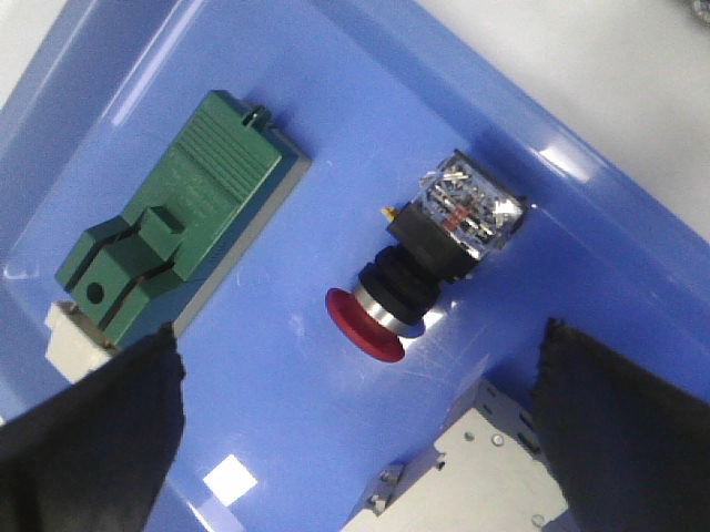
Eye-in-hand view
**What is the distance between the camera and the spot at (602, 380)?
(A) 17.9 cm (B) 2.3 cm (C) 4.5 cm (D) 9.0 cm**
D

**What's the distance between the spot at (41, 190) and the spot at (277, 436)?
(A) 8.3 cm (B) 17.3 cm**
B

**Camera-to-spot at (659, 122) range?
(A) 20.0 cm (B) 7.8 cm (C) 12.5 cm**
A

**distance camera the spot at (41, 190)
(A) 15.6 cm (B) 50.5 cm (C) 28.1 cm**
C

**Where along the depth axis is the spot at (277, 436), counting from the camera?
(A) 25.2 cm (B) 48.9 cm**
A

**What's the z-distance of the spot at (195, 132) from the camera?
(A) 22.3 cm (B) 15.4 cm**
A

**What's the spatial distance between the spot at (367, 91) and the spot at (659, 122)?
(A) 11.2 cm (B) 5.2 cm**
A

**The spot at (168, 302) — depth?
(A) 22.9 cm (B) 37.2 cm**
A

